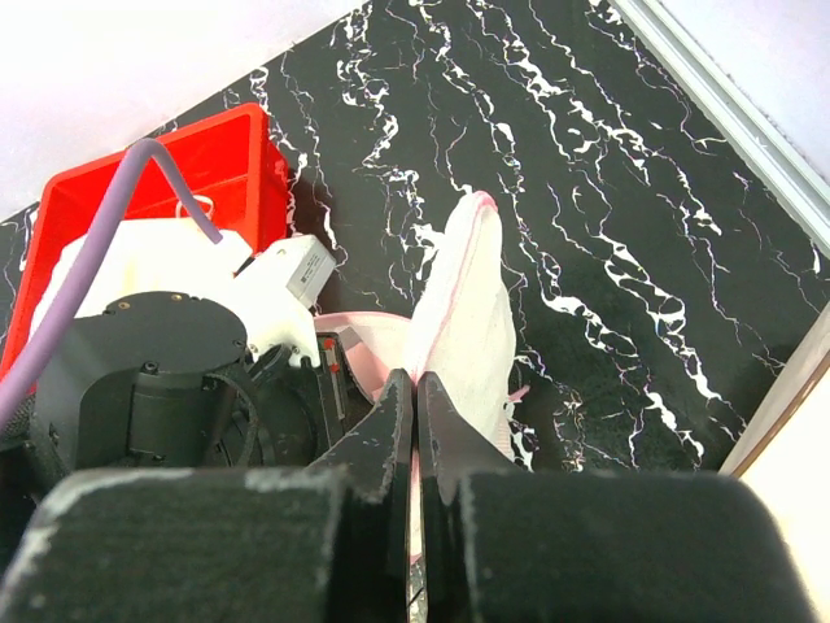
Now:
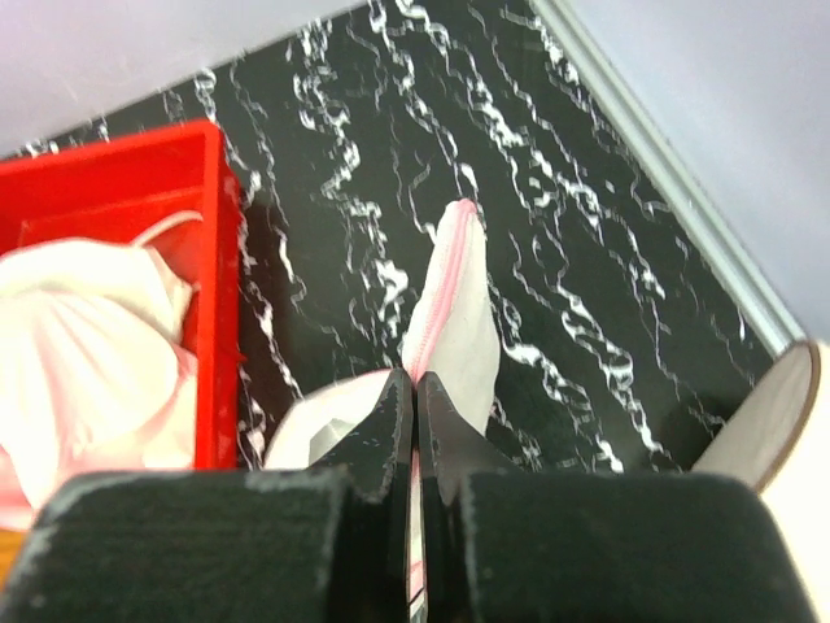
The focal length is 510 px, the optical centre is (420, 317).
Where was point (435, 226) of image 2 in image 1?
[471, 184]
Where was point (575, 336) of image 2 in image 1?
[619, 283]
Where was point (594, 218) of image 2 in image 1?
[639, 159]
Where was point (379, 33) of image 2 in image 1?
[416, 6]
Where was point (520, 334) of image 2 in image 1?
[560, 284]
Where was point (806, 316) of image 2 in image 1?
out of view
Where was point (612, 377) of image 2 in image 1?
[662, 322]
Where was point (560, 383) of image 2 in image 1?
[604, 331]
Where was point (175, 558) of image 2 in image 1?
on the gripper
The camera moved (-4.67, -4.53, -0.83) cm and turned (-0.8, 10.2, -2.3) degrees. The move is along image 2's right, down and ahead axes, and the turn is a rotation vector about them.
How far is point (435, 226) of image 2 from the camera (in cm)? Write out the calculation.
Match in image 1: (471, 184)
Lens distortion: small
Without the rotation = (471, 184) rotated by (0.8, -10.2, 2.3) degrees = (385, 177)
Shift in x = 385 - 435 = -50 px
Pixels from centre = 385 - 420 = -35 px
Depth = (focal length * move right - pixels from centre * move ahead) / shift = (510 * (-4.67) - (-35) * (-0.83)) / (-50) = (-2381.7 - 29.05) / (-50) = -2410.75 / (-50) = 48.2 cm
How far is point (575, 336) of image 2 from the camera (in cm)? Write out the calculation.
Match in image 1: (619, 283)
Lens distortion: small
Without the rotation = (619, 283) rotated by (0.8, -10.2, 2.3) degrees = (522, 284)
Shift in x = 522 - 575 = -53 px
Pixels from centre = 522 - 420 = 102 px
Depth = (focal length * move right - pixels from centre * move ahead) / shift = (510 * (-4.67) - 102 * (-0.83)) / (-53) = (-2381.7 - (-84.66)) / (-53) = -2297.04 / (-53) = 43.3 cm
